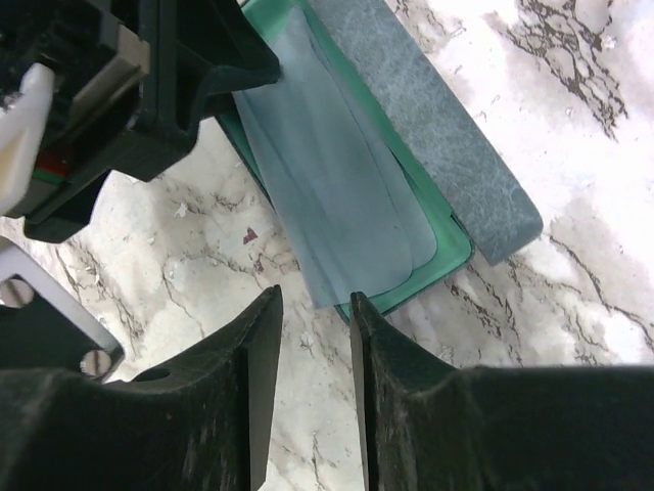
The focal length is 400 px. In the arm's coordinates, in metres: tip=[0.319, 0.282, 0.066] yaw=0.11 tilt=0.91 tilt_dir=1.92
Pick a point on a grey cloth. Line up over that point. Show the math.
Grey cloth: pixel (358, 227)
Going straight down, the gripper lands at: (347, 288)
Offset right in the image ≈ 0.006 m
Offset up in the image ≈ 0.028 m
Image right, in the arm's axes = (cos(yaw), sin(yaw)) = (cos(0.11), sin(0.11)) = (0.994, 0.110)
Image up, in the arm's axes = (-sin(yaw), cos(yaw)) = (-0.110, 0.994)
Move = offset right × image right + offset up × image up = 0.006 × (0.994, 0.110) + 0.028 × (-0.110, 0.994) = (0.003, 0.028) m
Target = tip + move = (0.319, 0.282) + (0.003, 0.028) = (0.322, 0.310) m
Distance to move = √(0.003² + 0.028²) = 0.028 m
Lined up before moving (within 0.02 m)? 0.028 ≥ 0.02, so no
